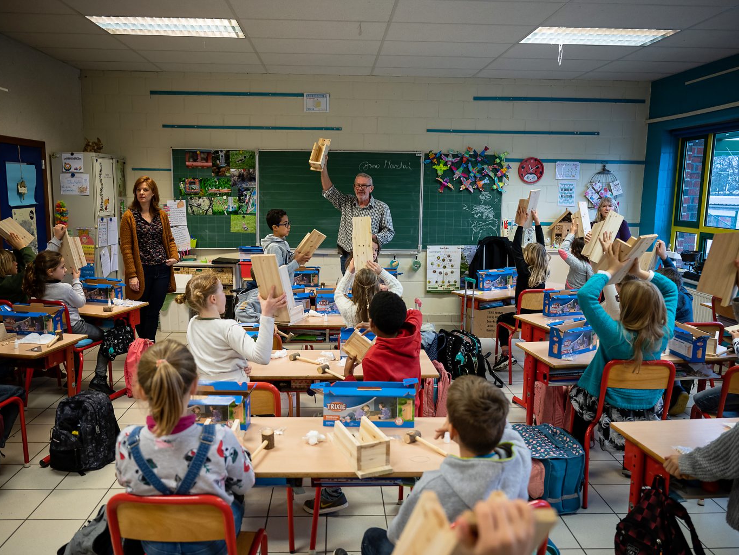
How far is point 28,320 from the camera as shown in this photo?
3.91 metres

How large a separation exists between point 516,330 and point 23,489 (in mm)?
4132

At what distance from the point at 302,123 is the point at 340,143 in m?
0.53

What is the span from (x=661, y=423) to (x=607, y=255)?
0.94 metres

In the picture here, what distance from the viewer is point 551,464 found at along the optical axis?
116 inches

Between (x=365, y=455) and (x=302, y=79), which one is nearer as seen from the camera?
(x=365, y=455)

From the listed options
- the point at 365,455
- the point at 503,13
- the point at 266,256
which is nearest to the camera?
the point at 365,455

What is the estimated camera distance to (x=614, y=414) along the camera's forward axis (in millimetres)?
3127

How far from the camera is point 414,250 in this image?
7295mm

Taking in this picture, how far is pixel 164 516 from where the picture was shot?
1645 mm

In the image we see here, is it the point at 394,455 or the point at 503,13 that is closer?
the point at 394,455

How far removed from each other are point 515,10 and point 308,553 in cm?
408

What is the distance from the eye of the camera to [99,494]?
316 centimetres

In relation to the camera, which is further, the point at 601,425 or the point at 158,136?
the point at 158,136

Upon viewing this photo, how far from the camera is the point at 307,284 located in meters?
5.62

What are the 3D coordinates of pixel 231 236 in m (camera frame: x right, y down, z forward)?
(-1.79, -0.53, 7.08)

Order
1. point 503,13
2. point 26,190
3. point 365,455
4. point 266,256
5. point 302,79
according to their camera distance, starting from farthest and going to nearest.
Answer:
point 302,79, point 26,190, point 503,13, point 266,256, point 365,455

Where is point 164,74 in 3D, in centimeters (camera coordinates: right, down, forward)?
(-256, -253, 678)

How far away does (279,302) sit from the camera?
2.66 meters

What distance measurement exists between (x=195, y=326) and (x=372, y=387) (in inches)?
42.0

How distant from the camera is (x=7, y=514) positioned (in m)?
2.93

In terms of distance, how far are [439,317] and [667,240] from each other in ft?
10.3

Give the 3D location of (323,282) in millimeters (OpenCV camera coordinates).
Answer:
(-549, 61, 6487)
